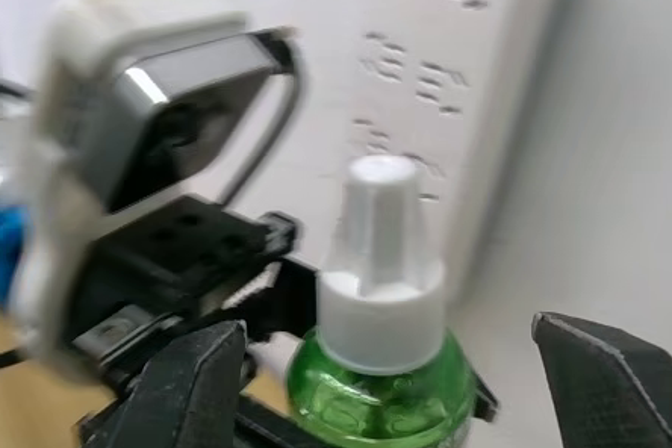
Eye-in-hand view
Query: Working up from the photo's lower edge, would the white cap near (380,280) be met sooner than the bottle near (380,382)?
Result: No.
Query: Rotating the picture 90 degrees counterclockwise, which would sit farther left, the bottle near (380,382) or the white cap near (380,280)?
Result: The white cap.
